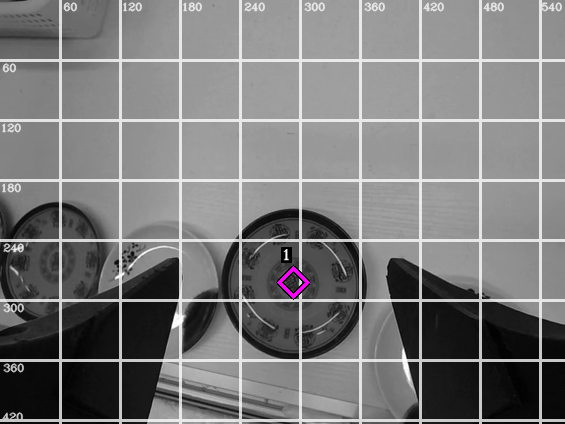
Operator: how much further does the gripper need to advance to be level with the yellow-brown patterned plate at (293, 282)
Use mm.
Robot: about 109 mm
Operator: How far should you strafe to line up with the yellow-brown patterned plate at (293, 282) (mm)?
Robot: 10 mm to the right
